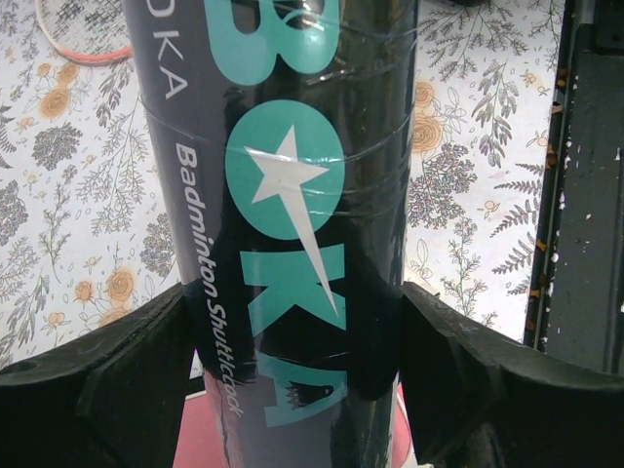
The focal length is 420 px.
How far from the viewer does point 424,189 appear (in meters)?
0.363

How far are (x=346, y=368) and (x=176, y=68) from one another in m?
0.080

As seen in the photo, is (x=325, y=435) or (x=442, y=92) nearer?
(x=325, y=435)

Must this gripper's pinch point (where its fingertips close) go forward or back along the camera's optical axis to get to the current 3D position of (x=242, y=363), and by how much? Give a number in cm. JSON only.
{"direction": "back", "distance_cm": 4.2}

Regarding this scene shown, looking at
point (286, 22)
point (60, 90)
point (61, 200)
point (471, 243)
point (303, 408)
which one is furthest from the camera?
point (60, 90)

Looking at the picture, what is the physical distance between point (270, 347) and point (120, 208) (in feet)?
1.210

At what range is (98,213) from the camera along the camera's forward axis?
42.2 centimetres

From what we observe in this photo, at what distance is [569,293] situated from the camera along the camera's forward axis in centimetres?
31.5

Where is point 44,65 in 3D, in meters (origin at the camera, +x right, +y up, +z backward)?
(-0.327, 0.205, -0.506)

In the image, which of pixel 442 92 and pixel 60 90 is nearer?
pixel 442 92

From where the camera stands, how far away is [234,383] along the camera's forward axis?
112 millimetres

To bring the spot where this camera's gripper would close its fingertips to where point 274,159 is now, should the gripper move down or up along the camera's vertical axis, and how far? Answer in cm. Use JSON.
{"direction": "up", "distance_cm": 3.5}

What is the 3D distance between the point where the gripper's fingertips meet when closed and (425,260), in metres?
0.218

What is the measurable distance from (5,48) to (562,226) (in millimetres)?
665

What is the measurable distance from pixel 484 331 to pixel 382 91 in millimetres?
59

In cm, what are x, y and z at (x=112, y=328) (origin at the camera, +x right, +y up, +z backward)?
(-4.6, -2.2, -9.5)

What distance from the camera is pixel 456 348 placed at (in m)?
0.086

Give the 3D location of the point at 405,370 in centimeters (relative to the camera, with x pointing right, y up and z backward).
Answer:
(2.9, -4.2, -12.9)

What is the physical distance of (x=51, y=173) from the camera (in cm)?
45.1

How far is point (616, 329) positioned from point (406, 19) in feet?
1.038

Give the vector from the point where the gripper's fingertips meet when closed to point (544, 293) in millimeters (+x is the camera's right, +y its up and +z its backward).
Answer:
(181, -25, -170)

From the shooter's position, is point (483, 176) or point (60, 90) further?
point (60, 90)

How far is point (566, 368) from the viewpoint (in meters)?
0.075

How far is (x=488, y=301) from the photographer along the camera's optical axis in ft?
1.066

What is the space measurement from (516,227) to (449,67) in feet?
0.544

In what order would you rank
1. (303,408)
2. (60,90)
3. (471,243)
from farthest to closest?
(60,90), (471,243), (303,408)

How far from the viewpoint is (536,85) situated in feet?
1.227
